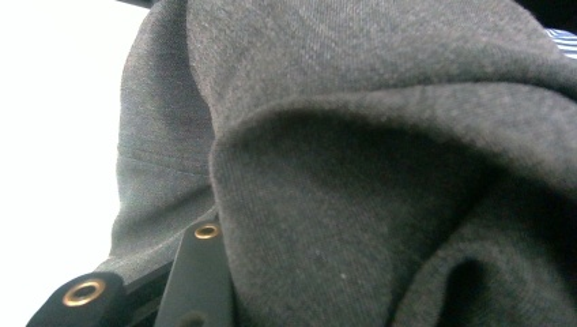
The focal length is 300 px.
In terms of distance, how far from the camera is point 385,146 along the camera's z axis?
2.30 inches

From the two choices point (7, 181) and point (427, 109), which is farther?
point (7, 181)

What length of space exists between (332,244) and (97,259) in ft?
1.066

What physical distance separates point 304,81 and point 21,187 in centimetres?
39.3

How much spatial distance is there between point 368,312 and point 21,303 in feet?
1.153

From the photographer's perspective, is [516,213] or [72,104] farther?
[72,104]

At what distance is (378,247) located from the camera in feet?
0.204

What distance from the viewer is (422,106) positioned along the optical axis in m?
0.052

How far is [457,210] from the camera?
0.199ft

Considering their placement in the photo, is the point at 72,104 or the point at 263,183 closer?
the point at 263,183

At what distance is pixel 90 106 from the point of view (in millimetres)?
380

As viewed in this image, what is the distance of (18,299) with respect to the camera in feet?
0.895

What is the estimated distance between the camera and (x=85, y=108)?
377 millimetres

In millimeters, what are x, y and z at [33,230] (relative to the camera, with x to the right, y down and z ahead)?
(-263, 69, 301)

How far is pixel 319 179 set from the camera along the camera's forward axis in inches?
2.48

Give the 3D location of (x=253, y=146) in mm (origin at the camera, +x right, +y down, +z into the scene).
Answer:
(-7, -4, 63)

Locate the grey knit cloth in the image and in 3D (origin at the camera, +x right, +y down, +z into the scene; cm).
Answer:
(353, 170), at (1.3, 0.2, 6.1)

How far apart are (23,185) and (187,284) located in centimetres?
36.7
